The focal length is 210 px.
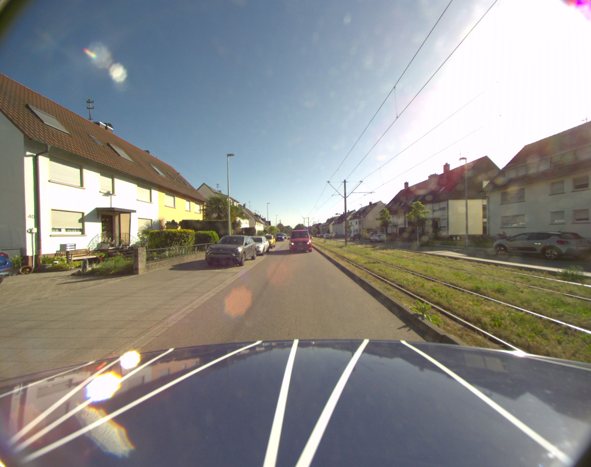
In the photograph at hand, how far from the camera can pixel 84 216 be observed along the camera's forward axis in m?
11.9

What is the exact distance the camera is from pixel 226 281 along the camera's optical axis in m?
7.56

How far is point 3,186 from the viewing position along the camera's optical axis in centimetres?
929

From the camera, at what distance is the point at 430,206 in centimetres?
3523

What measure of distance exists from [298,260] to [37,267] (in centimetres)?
1279

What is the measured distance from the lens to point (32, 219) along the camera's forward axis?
9540mm

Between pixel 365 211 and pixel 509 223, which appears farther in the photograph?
pixel 365 211

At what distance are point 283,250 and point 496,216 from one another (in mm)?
24582

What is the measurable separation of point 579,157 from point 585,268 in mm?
15122

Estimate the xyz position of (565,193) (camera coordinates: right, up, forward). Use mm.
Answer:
(22763, 3596, 17566)

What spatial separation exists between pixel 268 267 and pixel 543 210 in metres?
26.0

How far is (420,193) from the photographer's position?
4122cm

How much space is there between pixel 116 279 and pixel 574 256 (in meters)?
20.6

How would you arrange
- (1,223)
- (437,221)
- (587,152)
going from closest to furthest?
(1,223)
(587,152)
(437,221)

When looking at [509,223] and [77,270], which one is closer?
[77,270]

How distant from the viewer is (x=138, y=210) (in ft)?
52.3

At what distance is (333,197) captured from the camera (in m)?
21.9

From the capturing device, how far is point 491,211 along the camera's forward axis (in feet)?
79.9

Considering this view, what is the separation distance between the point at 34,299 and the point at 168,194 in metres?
16.1

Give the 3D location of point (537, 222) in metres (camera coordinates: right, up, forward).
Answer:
(22.83, 1.29, 19.69)

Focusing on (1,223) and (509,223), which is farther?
(509,223)

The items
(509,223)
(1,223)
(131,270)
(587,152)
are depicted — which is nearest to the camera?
(131,270)

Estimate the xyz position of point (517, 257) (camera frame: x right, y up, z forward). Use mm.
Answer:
(13829, -1360, 12991)
